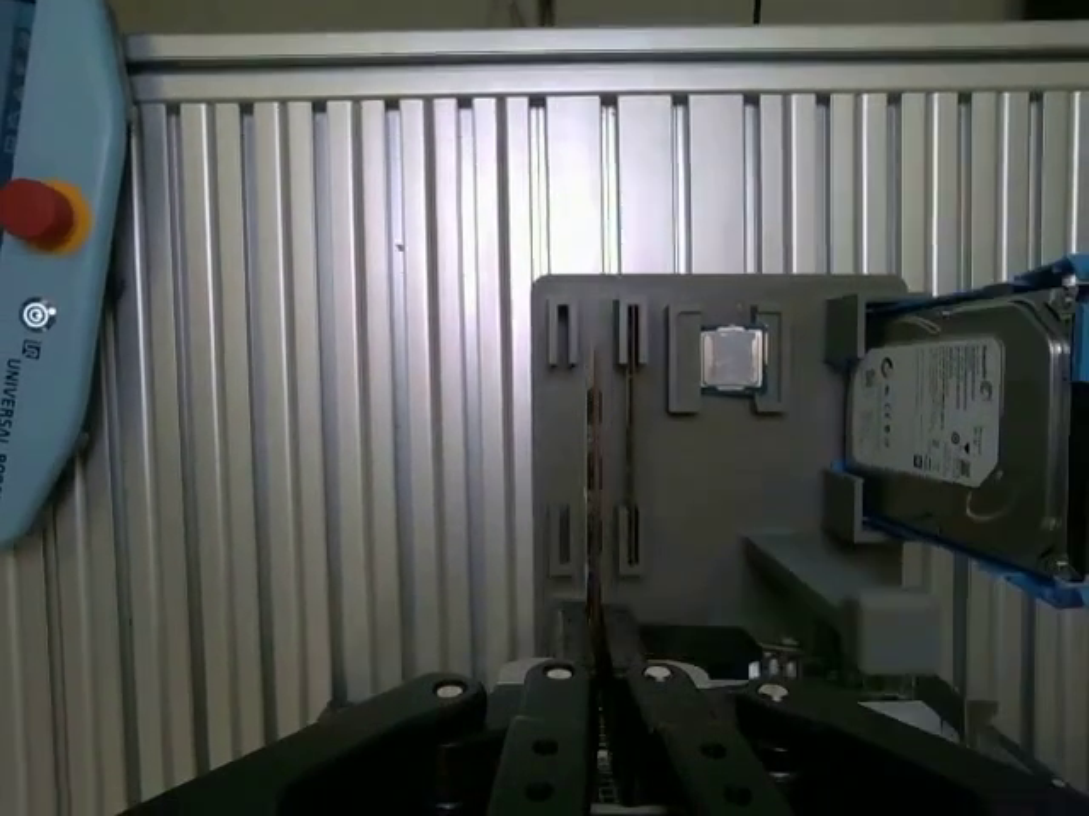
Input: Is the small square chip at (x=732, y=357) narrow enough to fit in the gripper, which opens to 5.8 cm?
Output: Yes
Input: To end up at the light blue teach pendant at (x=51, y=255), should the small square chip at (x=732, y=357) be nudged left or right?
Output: Left
